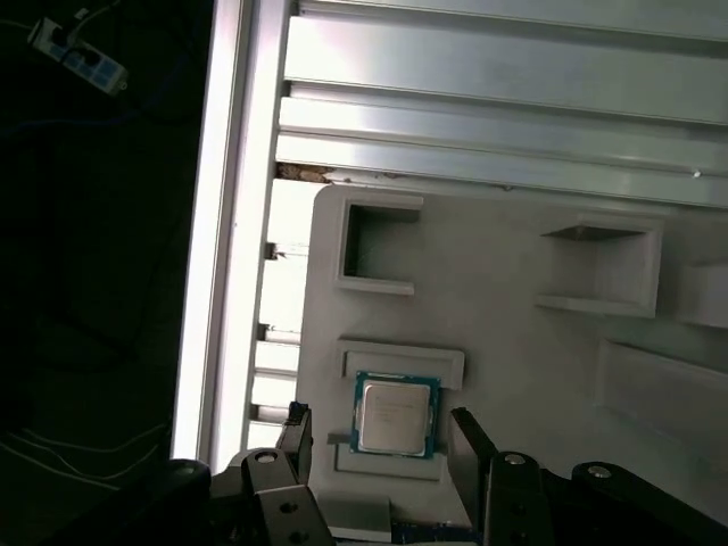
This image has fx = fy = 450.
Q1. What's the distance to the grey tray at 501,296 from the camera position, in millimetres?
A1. 212 millimeters

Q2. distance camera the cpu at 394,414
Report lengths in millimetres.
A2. 200 millimeters

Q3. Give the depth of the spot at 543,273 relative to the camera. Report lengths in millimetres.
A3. 211 millimeters

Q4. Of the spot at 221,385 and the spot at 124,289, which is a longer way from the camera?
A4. the spot at 124,289

